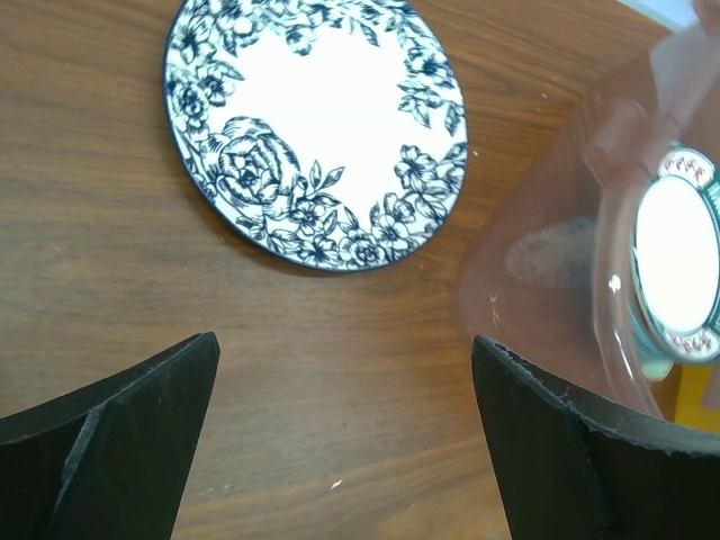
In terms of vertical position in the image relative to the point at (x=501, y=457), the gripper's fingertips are further up.
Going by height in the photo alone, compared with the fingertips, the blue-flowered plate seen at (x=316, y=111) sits higher.
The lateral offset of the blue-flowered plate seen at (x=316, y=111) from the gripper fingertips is 2.5 cm to the left.
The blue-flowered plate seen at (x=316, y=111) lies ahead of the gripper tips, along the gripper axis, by 20.1 cm.
